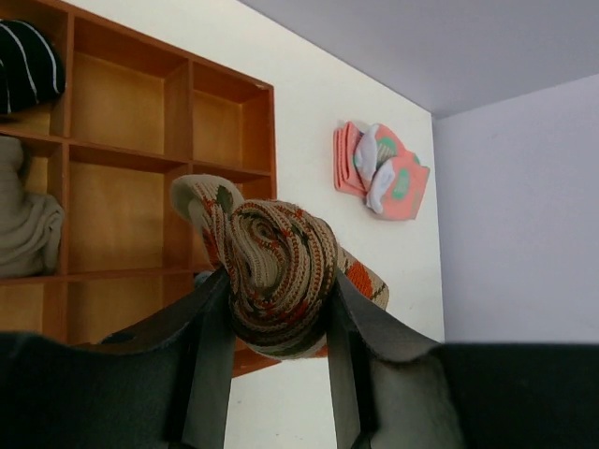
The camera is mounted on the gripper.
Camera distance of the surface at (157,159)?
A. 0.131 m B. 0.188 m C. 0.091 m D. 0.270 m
D.
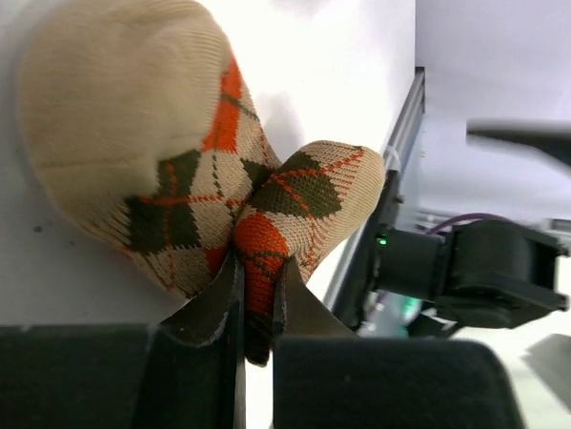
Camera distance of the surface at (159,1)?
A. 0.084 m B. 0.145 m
A.
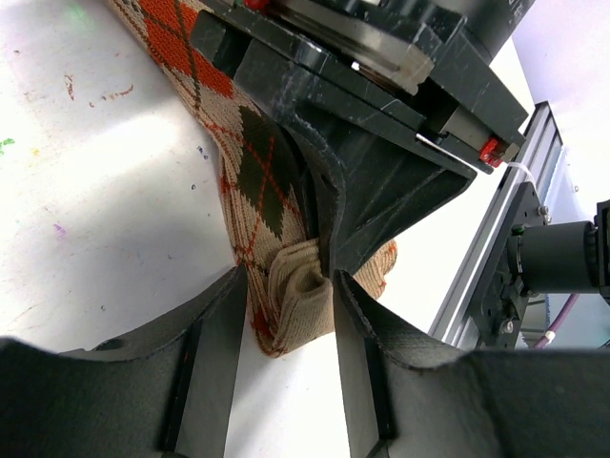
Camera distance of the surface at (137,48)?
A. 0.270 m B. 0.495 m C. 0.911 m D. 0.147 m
D.
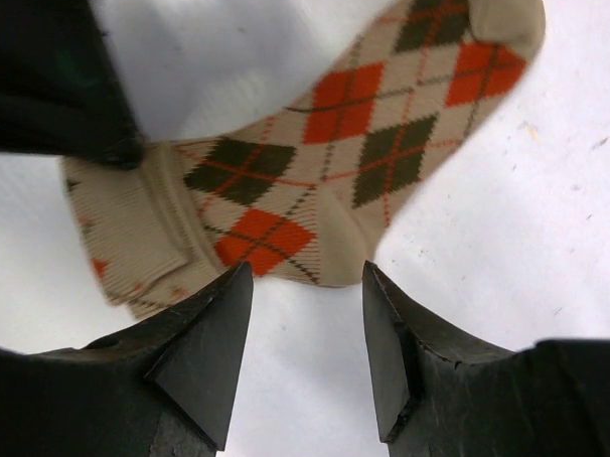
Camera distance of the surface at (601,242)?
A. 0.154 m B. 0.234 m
B.
